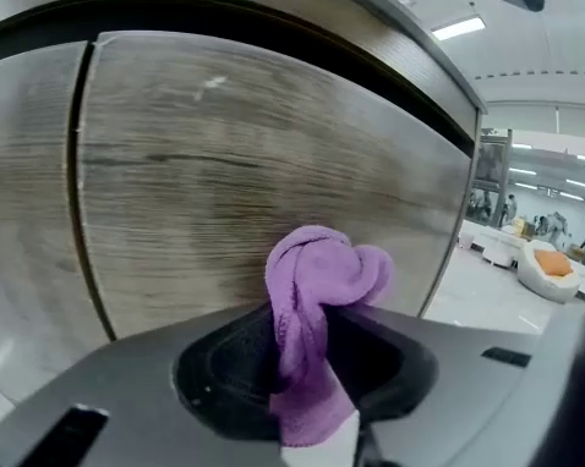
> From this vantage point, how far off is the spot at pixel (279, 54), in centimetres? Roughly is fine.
7cm
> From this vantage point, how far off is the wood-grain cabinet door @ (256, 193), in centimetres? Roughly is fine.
10cm
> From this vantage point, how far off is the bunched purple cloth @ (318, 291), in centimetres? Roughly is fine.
9cm
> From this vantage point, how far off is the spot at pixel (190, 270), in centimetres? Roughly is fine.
10cm
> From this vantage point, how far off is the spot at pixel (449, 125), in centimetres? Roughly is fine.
14cm
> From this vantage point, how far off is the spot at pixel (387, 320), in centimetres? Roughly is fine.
7cm
